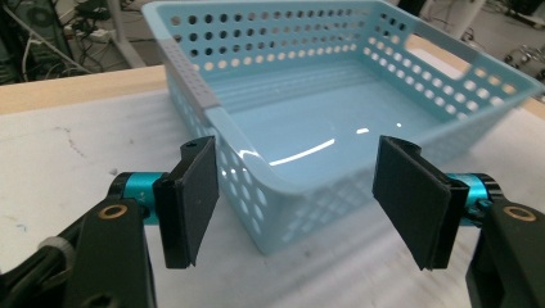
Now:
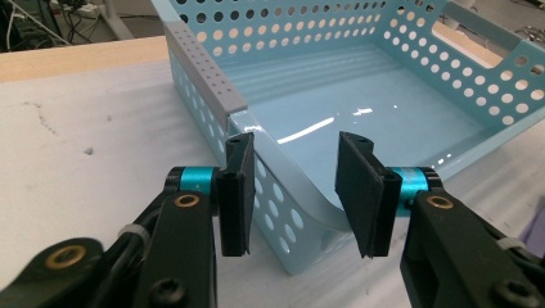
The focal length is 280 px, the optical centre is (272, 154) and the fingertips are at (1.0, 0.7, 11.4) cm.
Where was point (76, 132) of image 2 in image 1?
[102, 154]
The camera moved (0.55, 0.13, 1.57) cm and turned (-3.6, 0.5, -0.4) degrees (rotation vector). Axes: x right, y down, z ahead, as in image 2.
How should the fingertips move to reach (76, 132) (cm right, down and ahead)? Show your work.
In image 1: (102, 154)
Lens distortion: small
With the camera's turn undone = (102, 154) rotated by (3.6, -0.5, 0.4) degrees = (98, 135)
Disparity in x = 98 − 76 = 22 px
Pixels from centre = 98 − 272 = -174 px
Depth = (focal length × move right − pixels from centre × move ahead) / disparity = (280 × 0.55 − (-174) × 1.57) / 22 = (154 − (-273.18)) / 22 = 427.18 / 22 = 19.4 cm
Right of the camera = (x − centre x) × depth / focal length = (76 − 272) × 19.4 / 280 = -13.6 cm
Down from the camera = (y − centre y) × depth / focal length = (132 − 154) × 19.4 / 280 = -1.5 cm
From the fingertips = (right, down, depth) − fingertips = (-13.6, -1.5, 19.4) − (1.0, 0.7, 11.4) = (-14.6, -2.2, 8.0) cm
Would the fingertips close on that exact spot? no
